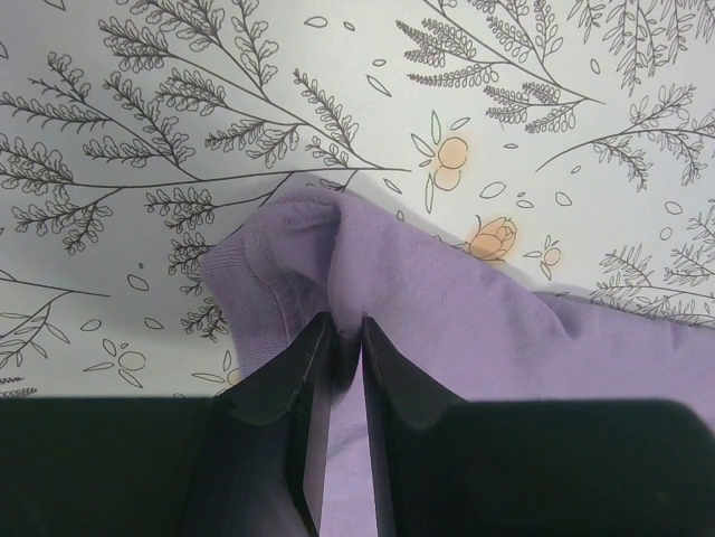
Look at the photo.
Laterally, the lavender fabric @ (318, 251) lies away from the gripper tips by 0.3 inches to the left.
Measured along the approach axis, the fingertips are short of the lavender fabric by 0.6 inches.
